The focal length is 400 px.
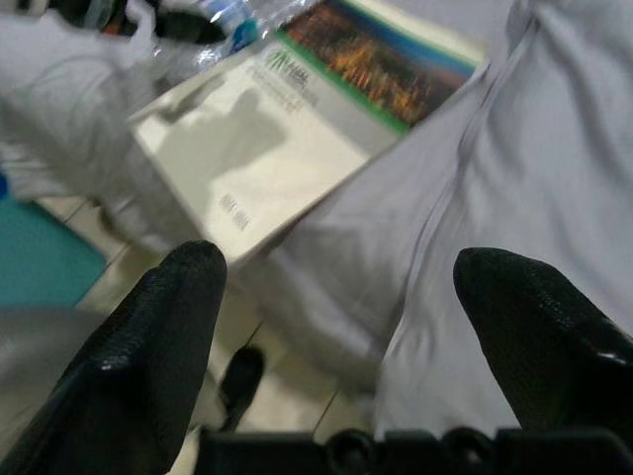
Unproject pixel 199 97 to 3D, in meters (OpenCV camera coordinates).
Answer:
(-0.108, -0.126, 0.373)

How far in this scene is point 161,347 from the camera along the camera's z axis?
0.214 feet

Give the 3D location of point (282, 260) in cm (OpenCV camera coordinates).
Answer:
(-2.8, 2.2, 33.9)

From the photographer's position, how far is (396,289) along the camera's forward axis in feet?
1.00

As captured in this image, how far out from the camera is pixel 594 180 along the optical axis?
24.7 cm

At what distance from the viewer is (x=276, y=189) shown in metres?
0.32

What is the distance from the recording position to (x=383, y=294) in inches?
12.32

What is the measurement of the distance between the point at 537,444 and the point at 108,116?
42.5 centimetres

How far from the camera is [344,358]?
0.37 m

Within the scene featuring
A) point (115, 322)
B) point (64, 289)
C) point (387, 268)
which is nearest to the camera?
point (115, 322)

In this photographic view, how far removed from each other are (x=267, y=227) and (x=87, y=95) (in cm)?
24.2

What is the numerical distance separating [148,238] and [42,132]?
6.30 inches

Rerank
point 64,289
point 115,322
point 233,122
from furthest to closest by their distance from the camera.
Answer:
point 64,289
point 233,122
point 115,322

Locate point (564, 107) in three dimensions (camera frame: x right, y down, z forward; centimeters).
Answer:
(16.9, -8.6, 27.4)

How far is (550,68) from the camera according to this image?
29.8cm

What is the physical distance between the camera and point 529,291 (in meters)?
0.07

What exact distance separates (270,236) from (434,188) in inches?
5.09

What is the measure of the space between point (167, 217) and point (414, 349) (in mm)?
271

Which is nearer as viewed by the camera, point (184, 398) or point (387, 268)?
point (184, 398)

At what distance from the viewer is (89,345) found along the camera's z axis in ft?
0.20

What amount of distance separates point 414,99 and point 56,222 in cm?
77.1

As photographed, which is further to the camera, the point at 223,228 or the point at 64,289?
the point at 64,289

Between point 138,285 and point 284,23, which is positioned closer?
point 138,285
